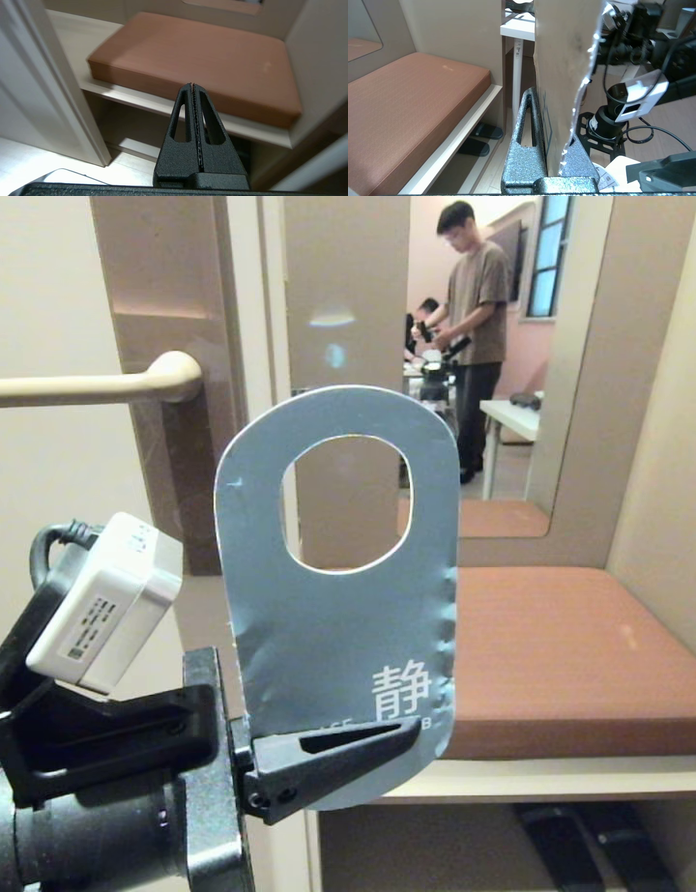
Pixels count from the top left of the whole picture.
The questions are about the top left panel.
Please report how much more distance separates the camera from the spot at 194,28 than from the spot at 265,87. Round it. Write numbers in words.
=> Twenty-one centimetres
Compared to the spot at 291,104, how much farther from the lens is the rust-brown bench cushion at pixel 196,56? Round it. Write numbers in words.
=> Eleven centimetres
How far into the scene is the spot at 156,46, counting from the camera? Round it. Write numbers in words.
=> Sixty-one centimetres
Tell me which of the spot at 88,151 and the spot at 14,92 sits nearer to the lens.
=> The spot at 14,92
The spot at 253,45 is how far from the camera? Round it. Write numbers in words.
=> Sixty-six centimetres
